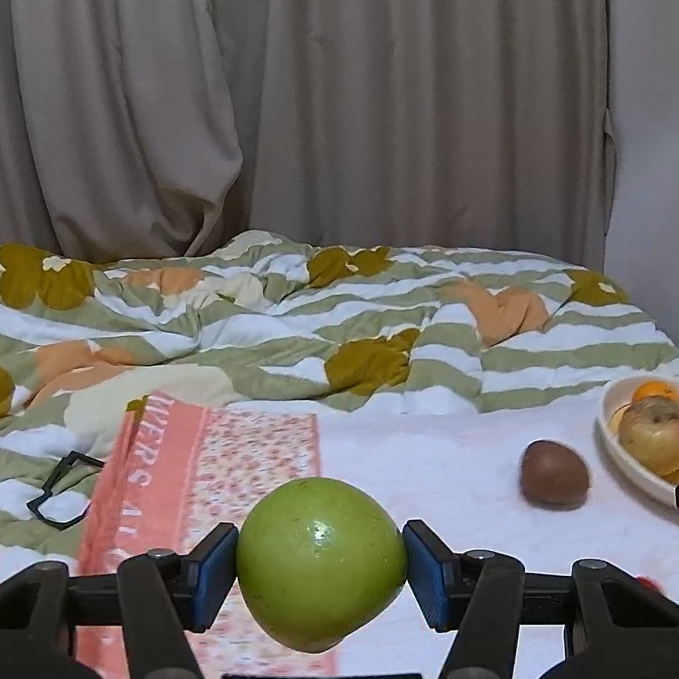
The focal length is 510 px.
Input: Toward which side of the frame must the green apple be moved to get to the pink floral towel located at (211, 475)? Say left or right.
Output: left
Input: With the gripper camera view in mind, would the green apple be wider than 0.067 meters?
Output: No.
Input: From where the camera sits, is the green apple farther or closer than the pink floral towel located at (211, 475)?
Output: closer
